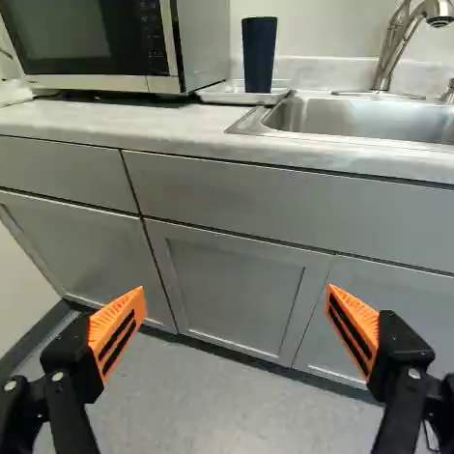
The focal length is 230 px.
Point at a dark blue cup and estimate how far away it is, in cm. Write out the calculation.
Position in the image: (258, 29)
Edges: (243, 54), (273, 54)
Size in the image = 273 - 243 = 30 px
Real size ≈ 7.4 cm
Depth = focal length * real size / size in the image = 230 * 7.4 / 30 = 56.7 cm
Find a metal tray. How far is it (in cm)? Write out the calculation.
Position in the image: (237, 94)
Edges: (196, 92), (287, 92)
Size in the image = 287 - 196 = 91 px
Real size ≈ 24.0 cm
Depth = focal length * real size / size in the image = 230 * 24.0 / 91 = 60.7 cm
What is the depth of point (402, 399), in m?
0.09
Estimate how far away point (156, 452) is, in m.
0.68
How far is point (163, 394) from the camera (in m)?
0.80
